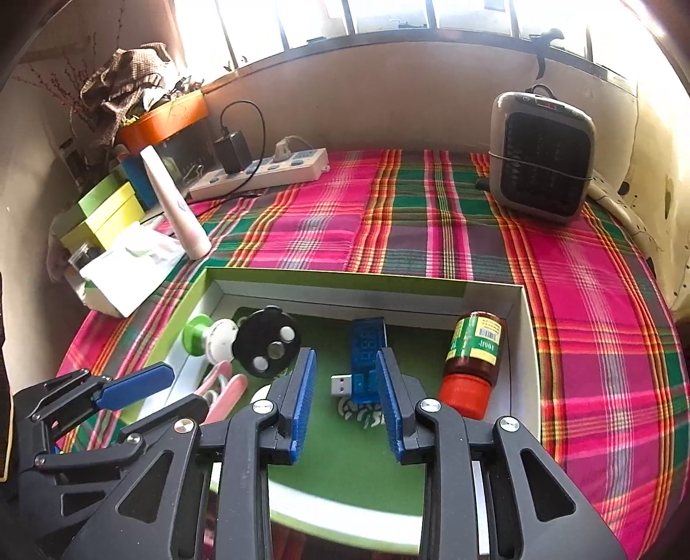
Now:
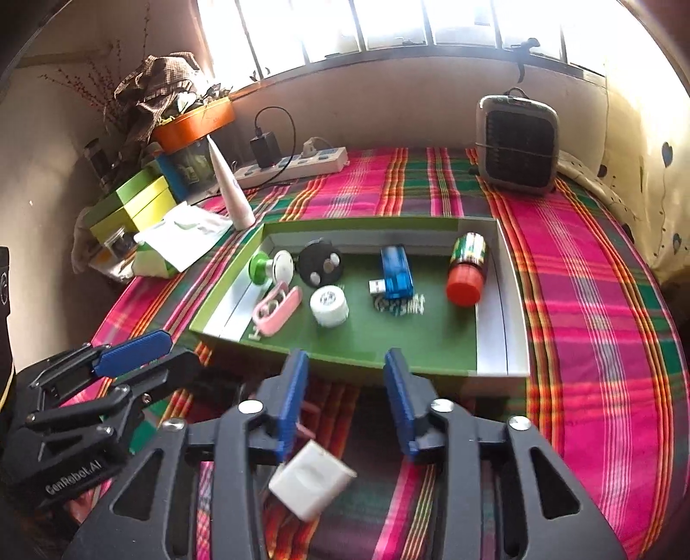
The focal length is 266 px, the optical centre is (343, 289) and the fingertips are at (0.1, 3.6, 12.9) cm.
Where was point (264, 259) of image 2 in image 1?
[202, 326]
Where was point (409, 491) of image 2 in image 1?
out of view
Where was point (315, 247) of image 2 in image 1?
[262, 316]
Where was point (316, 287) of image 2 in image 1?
[262, 377]
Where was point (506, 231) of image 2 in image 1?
[526, 284]
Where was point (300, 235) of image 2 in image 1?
[252, 286]
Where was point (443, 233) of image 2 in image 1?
[443, 299]
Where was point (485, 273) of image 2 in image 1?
[495, 378]
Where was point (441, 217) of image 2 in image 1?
[440, 274]
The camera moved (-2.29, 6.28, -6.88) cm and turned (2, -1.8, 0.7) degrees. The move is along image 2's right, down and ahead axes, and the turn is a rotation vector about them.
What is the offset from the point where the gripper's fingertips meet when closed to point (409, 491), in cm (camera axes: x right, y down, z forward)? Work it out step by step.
Match in image 1: out of view, so can't triangulate
Estimated depth ≈ 11.5 cm
Right of the camera ≈ 3.7 cm
Down from the camera ≈ 11.5 cm
Offset = (right, down, depth) - fingertips = (3.7, 11.5, 11.5) - (0.1, 3.6, 12.9) = (3.6, 7.9, -1.4) cm
Between the fingers? no
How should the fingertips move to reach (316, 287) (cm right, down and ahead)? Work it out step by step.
Match in image 1: (262, 377)
Lens distortion: small
With the camera's turn undone = (262, 377) rotated by (-2, 1.8, -0.7) degrees = (271, 388)
Shift in y = 388 - 287 = 101 px
Pixels from centre = 388 - 289 = 99 px
Depth = (focal length × move down - pixels from centre × move ahead) / shift = (266 × 6.28 - 99 × (-6.88)) / 101 = (1670.48 - (-681.12)) / 101 = 2351.6 / 101 = 23.3 cm
Right of the camera = (x - centre x) × depth / focal length = (316 - 343) × 23.3 / 266 = -2.4 cm
Down from the camera = (y - centre y) × depth / focal length = (287 - 289) × 23.3 / 266 = -0.2 cm
Offset = (right, down, depth) - fingertips = (-2.4, -0.2, 23.3) - (0.1, 3.6, 12.9) = (-2.5, -3.8, 10.4) cm
Between the fingers? no
